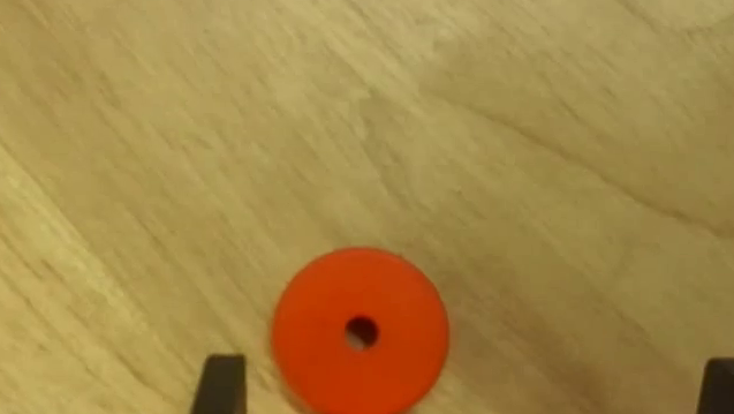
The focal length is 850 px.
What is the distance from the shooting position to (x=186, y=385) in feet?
0.587

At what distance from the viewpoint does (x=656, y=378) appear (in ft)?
0.615

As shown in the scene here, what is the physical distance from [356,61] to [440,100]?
2.1 cm

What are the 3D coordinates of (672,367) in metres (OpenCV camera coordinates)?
(0.067, 0.035, 0.188)

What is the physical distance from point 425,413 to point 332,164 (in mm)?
58

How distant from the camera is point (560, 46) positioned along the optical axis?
19.6 cm

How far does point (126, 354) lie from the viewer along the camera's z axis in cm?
17.9

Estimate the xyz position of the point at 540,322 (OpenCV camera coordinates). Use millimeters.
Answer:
(38, 26, 187)

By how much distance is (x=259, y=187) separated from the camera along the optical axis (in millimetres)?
186

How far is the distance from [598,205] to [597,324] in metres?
0.026

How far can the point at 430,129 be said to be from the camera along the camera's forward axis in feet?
0.627

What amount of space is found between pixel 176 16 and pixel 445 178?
0.228ft

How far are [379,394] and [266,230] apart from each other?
0.044 m

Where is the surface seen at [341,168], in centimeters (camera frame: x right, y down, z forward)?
(-0.6, -0.8, 18.8)

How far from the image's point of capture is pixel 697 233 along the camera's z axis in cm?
19.3

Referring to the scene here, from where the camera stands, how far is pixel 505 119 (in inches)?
7.59

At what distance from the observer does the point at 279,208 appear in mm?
186
